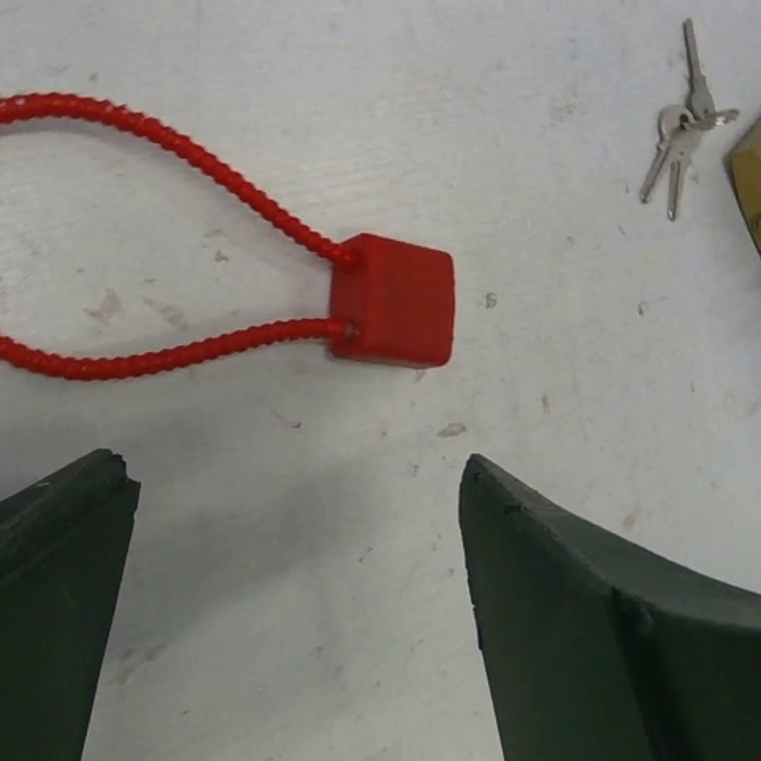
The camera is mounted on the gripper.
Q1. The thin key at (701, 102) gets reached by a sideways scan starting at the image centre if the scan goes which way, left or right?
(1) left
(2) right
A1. (2)

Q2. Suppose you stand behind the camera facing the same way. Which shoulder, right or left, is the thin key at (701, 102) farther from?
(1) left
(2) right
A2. (1)

